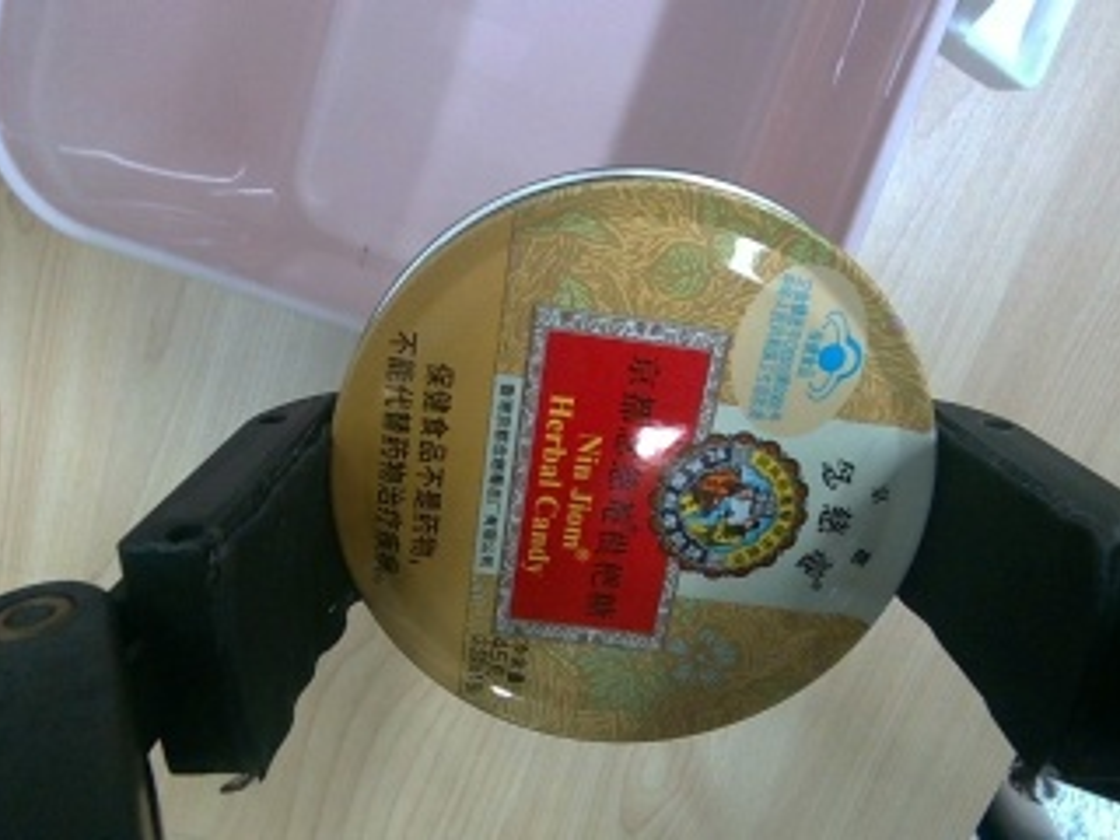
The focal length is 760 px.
Side to side, the width of the round gold candy tin near x=631, y=446 is about 3 inches.
The red label near x=621, y=393 sits 3 inches from the camera.
The round gold candy tin near x=631, y=446 has a depth from the camera of 3 inches.
